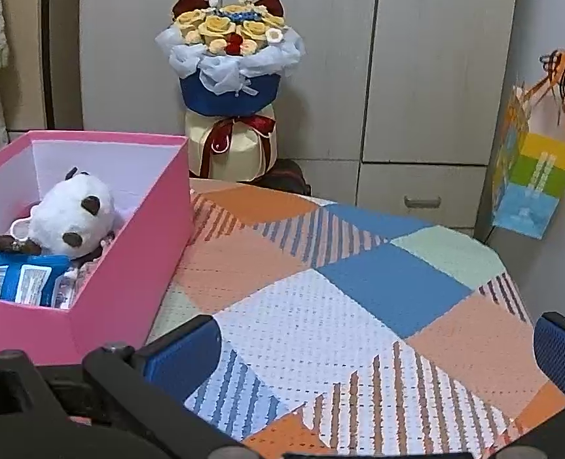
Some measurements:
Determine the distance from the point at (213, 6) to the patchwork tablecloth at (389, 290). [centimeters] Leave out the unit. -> 67.4
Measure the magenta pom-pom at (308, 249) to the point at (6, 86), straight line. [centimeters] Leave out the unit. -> no magenta pom-pom visible
